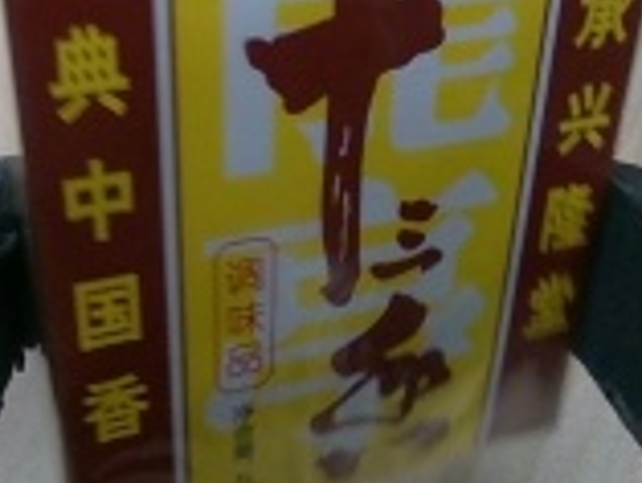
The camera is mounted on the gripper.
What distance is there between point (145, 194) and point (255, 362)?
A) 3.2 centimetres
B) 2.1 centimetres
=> B
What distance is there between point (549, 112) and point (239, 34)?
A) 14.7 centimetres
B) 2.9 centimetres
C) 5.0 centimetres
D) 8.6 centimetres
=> B
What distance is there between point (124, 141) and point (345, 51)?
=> 1.9 centimetres
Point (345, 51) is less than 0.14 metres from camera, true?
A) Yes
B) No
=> A
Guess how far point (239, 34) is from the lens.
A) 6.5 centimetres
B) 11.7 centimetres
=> A
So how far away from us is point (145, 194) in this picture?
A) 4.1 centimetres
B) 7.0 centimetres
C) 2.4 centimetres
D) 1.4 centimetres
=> B
